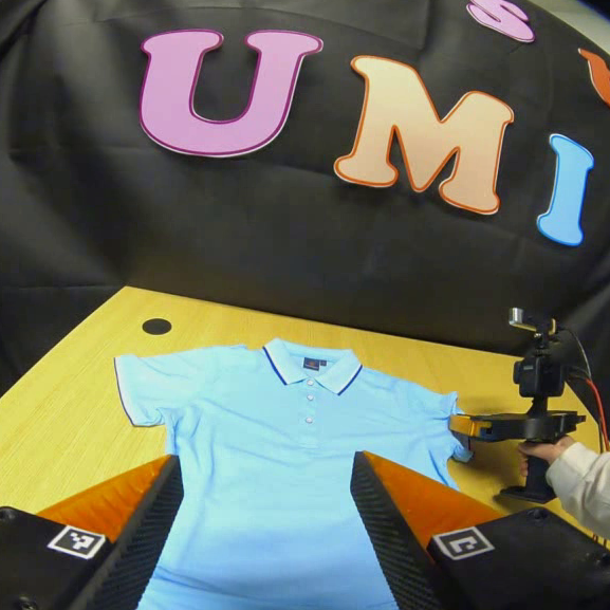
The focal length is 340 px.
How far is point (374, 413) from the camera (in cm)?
44.4
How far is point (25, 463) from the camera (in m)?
0.276
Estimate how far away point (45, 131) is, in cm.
44.7
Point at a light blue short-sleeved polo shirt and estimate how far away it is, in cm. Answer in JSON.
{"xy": [265, 580], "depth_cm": 22.3}
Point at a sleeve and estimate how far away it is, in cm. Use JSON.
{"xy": [162, 380], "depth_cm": 45.1}
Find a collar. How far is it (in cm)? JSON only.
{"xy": [284, 353], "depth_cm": 53.2}
